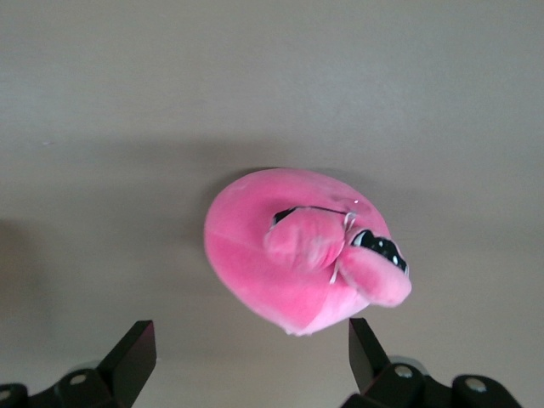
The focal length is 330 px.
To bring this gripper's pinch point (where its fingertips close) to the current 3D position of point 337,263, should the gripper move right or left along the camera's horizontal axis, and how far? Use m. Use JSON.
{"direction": "right", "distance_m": 0.055}

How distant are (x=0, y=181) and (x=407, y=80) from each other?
0.483m

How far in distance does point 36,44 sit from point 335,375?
0.537 m

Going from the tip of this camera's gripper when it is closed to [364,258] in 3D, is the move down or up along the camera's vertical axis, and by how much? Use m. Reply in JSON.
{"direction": "up", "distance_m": 0.023}

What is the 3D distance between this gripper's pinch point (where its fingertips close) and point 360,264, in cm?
9.5

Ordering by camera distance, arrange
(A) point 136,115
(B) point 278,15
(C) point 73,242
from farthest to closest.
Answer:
(C) point 73,242
(A) point 136,115
(B) point 278,15

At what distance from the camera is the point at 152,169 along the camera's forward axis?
382 millimetres

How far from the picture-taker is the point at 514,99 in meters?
0.354

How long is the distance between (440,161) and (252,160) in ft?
0.701

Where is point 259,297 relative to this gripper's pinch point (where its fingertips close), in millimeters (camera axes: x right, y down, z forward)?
(-1, 19, 115)

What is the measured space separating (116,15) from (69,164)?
0.173m

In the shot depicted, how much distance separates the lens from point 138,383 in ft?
0.433

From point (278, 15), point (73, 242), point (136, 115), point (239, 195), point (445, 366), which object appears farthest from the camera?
point (445, 366)

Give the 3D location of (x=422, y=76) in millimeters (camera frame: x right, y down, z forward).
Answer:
(159, -139, 350)

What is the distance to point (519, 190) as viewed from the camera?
37.8cm

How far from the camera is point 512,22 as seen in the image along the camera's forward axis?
336mm

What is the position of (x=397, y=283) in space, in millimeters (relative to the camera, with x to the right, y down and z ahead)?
(85, 54, 227)

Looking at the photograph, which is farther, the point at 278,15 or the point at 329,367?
the point at 329,367

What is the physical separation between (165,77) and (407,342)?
44.1 centimetres

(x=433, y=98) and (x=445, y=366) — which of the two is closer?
(x=433, y=98)

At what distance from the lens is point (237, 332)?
1.420 feet

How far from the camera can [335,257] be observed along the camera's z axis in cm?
22.5

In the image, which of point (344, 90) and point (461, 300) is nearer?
point (344, 90)

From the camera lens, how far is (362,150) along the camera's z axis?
0.371 metres

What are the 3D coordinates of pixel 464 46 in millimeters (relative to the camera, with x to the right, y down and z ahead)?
(200, -167, 342)

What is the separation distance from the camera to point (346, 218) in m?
0.243

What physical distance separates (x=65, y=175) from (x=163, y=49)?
18.7 centimetres
